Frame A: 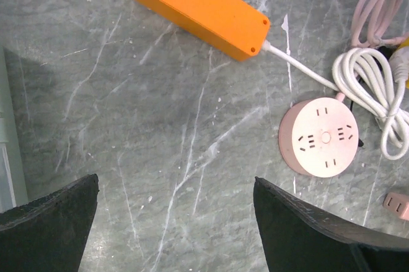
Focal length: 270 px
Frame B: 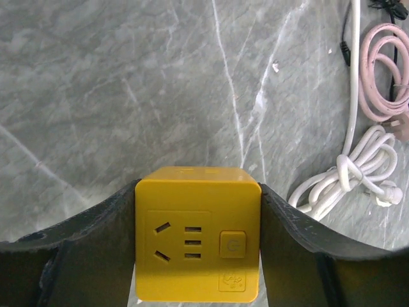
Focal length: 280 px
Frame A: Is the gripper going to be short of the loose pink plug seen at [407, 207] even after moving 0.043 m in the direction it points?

yes

